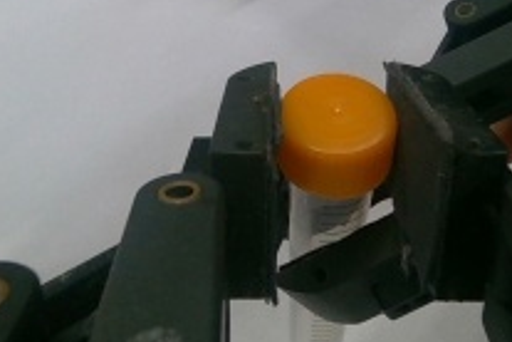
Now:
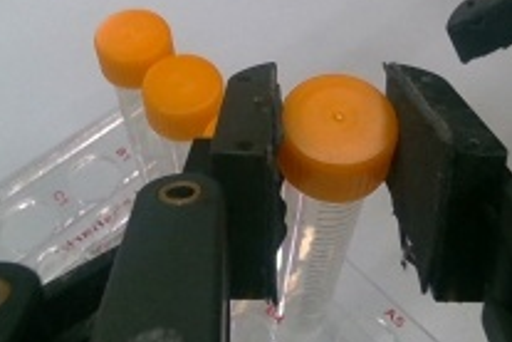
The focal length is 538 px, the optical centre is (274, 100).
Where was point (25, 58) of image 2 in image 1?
out of view
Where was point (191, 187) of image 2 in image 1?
on the gripper
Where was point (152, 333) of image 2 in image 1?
on the gripper
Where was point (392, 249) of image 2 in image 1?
out of view
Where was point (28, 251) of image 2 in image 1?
out of view
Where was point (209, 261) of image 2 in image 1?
on the gripper
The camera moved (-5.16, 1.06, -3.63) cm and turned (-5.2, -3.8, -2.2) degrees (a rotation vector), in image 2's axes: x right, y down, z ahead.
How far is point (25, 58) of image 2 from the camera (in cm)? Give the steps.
In image 1: out of view, so can't triangulate
Estimated depth ≈ 29.5 cm
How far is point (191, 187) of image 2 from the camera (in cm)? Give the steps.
In image 1: it moves with the camera, so can't triangulate
Estimated depth ≈ 7.5 cm
